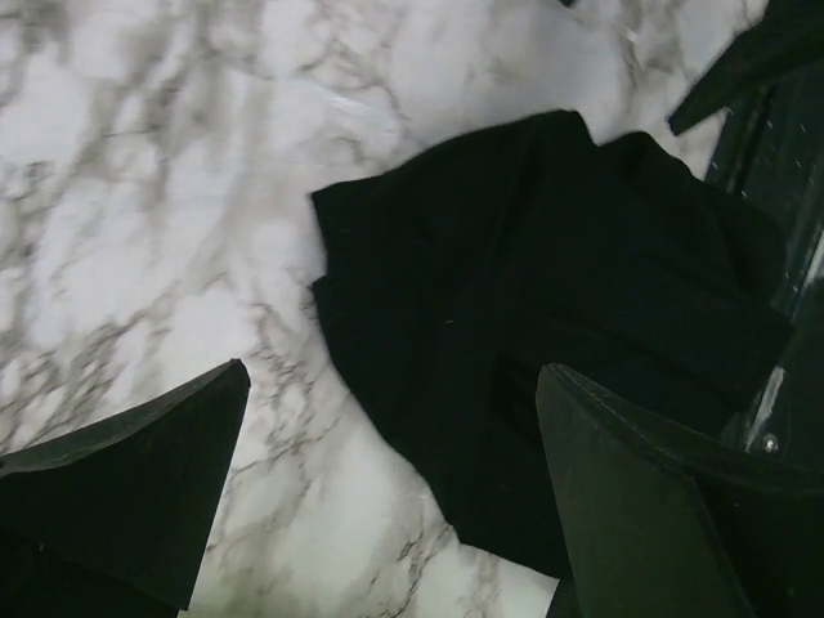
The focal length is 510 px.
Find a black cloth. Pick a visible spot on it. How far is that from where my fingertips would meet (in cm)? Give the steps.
Where the fingertips would meet: pixel (393, 378), depth ≈ 14.9 cm
Black cloth: pixel (522, 247), depth ≈ 22.6 cm
Ahead = object depth - fingertip depth = 22.6 - 14.9 = 7.7 cm
Right of the fingertips ≈ 5.4 cm
Down from the fingertips ≈ -4.9 cm
Total distance = √(ahead² + right² + down²) = √(7.7² + 5.4² + (-4.9)²) = 10.6 cm
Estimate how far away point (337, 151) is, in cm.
27.7
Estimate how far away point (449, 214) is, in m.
0.243
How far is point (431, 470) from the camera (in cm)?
26.4
